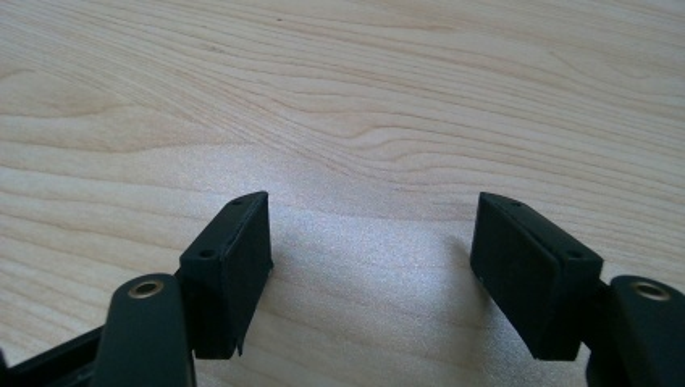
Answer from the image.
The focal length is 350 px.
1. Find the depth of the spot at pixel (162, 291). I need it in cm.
It's 6.1cm away.
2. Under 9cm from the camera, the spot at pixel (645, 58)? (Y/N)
N.
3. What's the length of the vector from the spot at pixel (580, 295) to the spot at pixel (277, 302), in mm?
Around 72mm.
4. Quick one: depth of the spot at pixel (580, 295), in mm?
Its depth is about 63mm.
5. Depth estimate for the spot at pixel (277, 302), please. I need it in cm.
That's 9.9cm.
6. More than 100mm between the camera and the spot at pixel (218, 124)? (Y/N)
Y.
